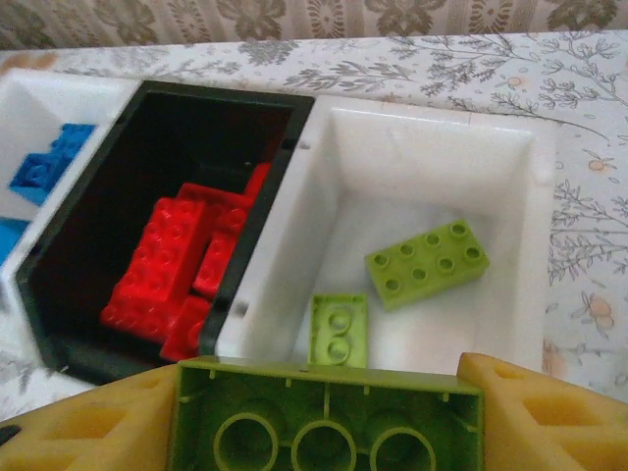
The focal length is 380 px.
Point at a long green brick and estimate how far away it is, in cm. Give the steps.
Pixel: (429, 262)
Edges: (374, 285), (479, 244)
Size in the image = sqrt((479 - 374)^2 + (285 - 244)^2) = 113 px
Real size: about 6.2 cm
Distance from the camera = focal length * real size / size in the image = 380 * 6.2 / 113 = 20.8 cm
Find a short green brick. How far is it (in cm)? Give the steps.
Pixel: (339, 328)
Edges: (311, 328), (367, 331)
Size in the image = sqrt((367 - 311)^2 + (331 - 328)^2) = 56 px
Real size: about 3.2 cm
Distance from the camera = focal length * real size / size in the image = 380 * 3.2 / 56 = 21.7 cm
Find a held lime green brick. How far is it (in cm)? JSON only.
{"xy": [319, 433], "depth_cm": 7.7}
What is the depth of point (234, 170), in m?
0.292
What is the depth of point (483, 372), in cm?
8.1
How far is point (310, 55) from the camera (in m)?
0.345
